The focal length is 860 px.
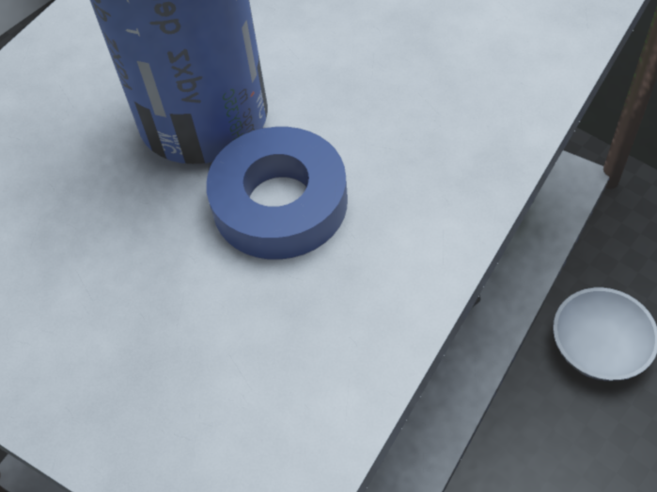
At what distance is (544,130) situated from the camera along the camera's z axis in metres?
0.445

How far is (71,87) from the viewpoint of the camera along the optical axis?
48.2 cm

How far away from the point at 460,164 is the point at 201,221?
5.26 inches

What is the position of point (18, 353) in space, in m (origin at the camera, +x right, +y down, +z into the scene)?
(-0.141, 0.049, 0.392)

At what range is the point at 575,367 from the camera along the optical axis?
0.685 metres

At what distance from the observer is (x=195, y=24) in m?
0.366

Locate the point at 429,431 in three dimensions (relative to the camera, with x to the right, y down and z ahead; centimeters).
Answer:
(7.9, 14.6, 67.3)

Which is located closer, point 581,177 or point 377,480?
point 377,480

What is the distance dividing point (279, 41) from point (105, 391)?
22.5cm

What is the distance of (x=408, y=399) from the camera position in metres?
0.368

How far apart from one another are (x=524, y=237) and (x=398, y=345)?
16.33 inches

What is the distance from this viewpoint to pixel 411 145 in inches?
17.51

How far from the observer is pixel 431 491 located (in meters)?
0.647

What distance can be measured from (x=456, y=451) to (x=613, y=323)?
0.183 metres

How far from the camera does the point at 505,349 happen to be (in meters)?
0.707

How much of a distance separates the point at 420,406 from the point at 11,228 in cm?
37.0

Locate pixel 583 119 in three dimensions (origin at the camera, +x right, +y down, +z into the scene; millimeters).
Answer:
(370, -183, 1233)

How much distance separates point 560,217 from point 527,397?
0.175m

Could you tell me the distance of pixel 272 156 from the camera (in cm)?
42.4
